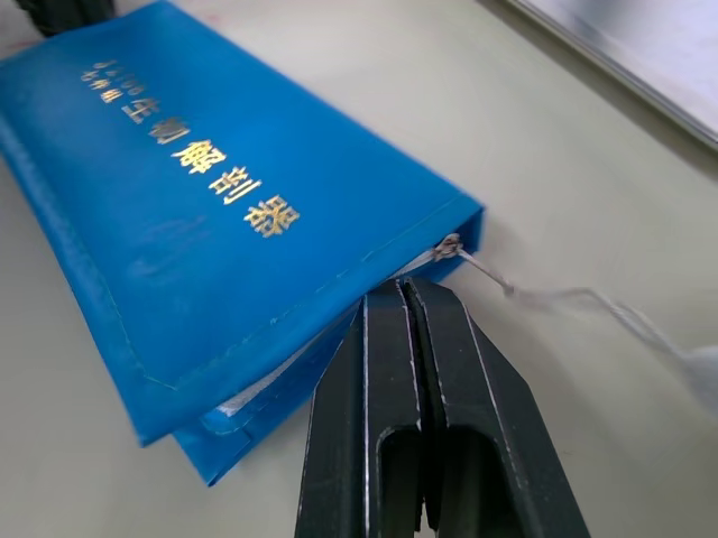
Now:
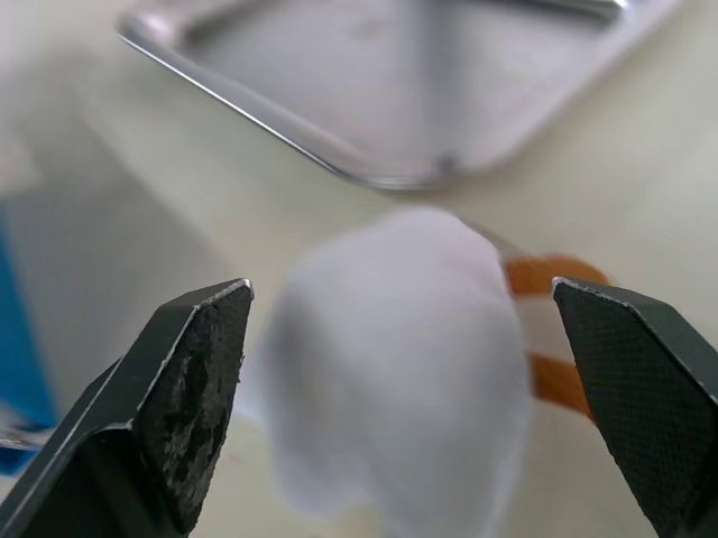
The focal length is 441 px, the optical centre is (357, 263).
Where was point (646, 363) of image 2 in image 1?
on the gripper
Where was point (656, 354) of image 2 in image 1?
on the gripper
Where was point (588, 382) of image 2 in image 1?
on the gripper
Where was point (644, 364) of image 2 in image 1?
on the gripper
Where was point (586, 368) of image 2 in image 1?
on the gripper
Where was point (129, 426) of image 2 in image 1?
on the gripper
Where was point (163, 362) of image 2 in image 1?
on the gripper
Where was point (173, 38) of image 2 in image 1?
out of view
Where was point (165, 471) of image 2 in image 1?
on the gripper
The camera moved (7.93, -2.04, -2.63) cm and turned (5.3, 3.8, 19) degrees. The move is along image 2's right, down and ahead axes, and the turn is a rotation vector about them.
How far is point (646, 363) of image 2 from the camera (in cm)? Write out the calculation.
In image 1: it moves with the camera, so can't triangulate
Depth by eye ≈ 6.8 cm
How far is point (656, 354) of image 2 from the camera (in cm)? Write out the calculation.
In image 1: it moves with the camera, so can't triangulate
Depth by eye ≈ 6.5 cm
